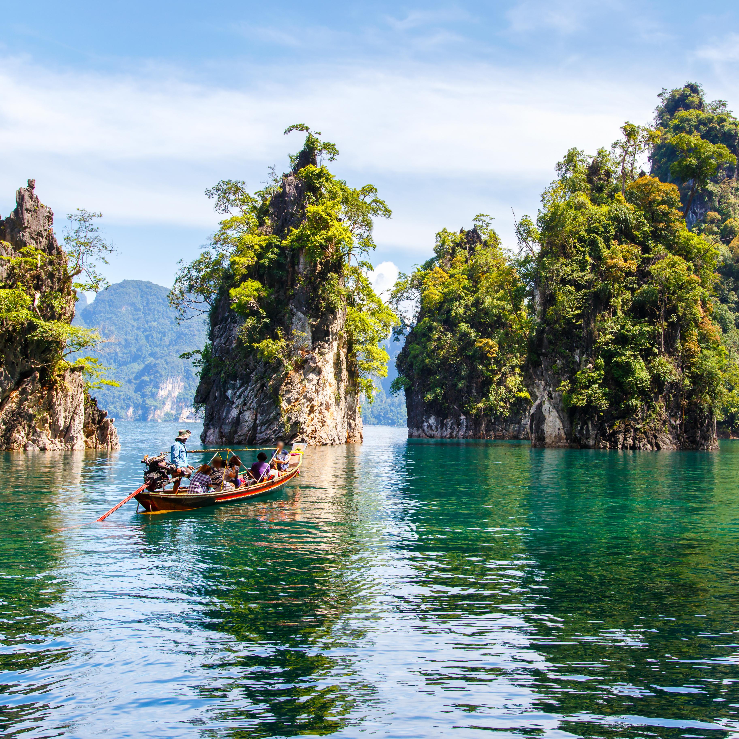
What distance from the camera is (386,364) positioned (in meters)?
62.5

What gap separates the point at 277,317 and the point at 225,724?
47.6 meters

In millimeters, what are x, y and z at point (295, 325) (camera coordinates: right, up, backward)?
(-6161, 3700, -51156)

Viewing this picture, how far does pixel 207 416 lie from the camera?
56500 mm

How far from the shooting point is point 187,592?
396 inches

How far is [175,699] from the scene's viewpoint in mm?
6273

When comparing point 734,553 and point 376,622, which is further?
point 734,553

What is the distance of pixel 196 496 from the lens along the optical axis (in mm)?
17938

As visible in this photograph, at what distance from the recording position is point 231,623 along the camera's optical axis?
8.50m

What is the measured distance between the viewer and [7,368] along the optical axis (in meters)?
35.6

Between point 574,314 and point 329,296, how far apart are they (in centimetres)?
1961

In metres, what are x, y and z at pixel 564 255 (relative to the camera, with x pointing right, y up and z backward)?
(15.86, 9.27, -49.91)

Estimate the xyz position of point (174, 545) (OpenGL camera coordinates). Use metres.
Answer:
(-4.30, -3.90, -13.59)

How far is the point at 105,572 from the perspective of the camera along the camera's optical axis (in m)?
11.2

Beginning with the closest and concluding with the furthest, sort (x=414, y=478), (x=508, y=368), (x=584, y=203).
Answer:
(x=414, y=478)
(x=584, y=203)
(x=508, y=368)

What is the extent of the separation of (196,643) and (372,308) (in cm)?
5343

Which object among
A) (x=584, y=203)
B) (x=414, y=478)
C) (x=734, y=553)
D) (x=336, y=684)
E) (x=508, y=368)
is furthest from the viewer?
(x=508, y=368)

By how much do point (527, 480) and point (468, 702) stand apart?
69.0 ft

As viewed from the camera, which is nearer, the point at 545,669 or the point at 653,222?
the point at 545,669

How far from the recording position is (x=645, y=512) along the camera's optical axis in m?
17.9

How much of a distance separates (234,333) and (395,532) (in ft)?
141

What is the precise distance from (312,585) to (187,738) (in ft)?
15.7

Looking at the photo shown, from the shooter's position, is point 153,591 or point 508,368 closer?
point 153,591
